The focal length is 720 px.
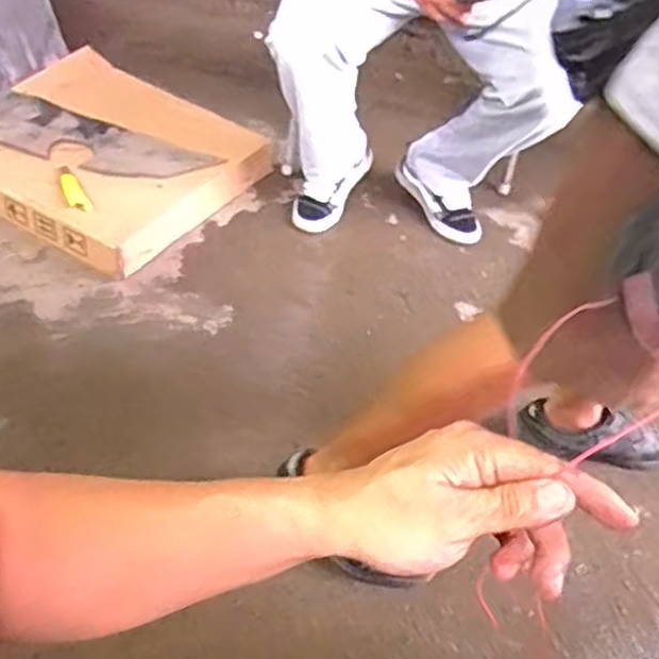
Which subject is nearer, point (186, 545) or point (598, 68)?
point (186, 545)

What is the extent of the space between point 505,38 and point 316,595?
1.088m

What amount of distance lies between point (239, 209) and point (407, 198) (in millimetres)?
408

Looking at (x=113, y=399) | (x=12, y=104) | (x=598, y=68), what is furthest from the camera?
(x=12, y=104)

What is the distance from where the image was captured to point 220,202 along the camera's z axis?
163.6 centimetres

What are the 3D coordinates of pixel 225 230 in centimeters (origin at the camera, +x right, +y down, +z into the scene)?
(-23.7, -21.6, 160.5)

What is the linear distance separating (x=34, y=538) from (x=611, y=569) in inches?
37.05

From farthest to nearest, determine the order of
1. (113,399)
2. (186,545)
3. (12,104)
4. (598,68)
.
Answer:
(12,104)
(113,399)
(598,68)
(186,545)

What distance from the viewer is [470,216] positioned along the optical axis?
1.694 m

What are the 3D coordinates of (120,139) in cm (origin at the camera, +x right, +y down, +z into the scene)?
(-49.4, -43.8, 167.4)

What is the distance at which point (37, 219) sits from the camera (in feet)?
4.763

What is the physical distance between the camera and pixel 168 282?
1.488m

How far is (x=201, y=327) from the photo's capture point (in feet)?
4.486

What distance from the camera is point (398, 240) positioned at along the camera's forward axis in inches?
67.30

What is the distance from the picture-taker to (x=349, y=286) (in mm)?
1528

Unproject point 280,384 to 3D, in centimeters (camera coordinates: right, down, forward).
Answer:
(-9.5, 10.3, 130.1)

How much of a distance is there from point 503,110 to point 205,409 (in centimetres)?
80.3

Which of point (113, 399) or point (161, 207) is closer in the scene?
point (113, 399)

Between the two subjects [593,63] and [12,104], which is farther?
[12,104]

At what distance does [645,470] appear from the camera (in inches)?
50.96

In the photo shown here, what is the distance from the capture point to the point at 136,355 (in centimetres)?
133.1

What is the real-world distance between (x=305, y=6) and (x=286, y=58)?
94mm

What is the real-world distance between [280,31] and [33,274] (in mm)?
660
